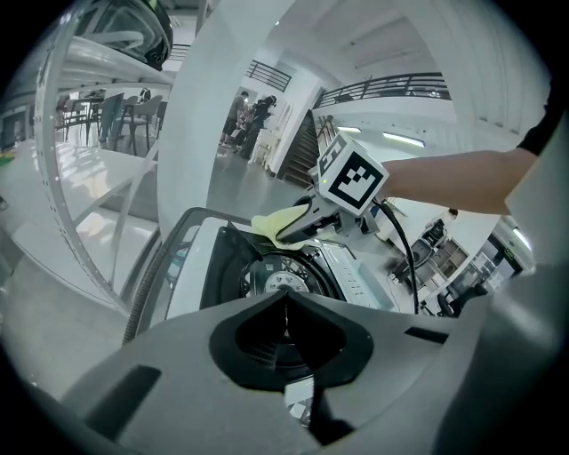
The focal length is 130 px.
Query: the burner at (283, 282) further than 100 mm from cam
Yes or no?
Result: Yes.
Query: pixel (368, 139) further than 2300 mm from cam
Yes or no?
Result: Yes.
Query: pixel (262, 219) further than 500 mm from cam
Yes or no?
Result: No.
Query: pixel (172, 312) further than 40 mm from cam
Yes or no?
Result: Yes.
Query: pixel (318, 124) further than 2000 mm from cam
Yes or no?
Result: Yes.
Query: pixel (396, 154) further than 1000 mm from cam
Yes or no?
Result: Yes.
